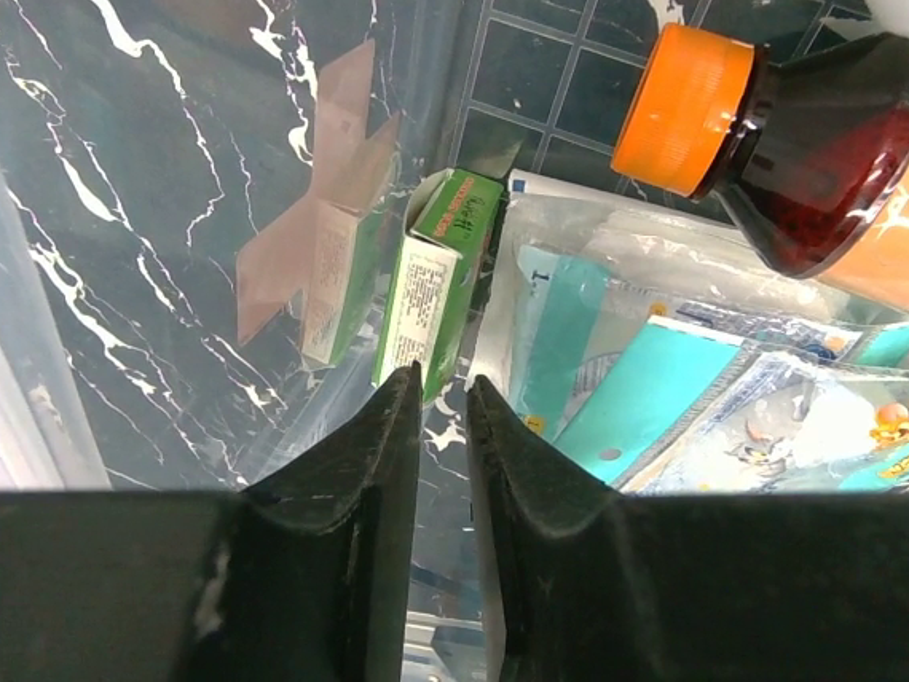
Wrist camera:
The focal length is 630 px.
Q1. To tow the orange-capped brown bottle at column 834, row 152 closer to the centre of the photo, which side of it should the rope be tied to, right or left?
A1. left

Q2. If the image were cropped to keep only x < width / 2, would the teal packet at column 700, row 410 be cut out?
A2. yes

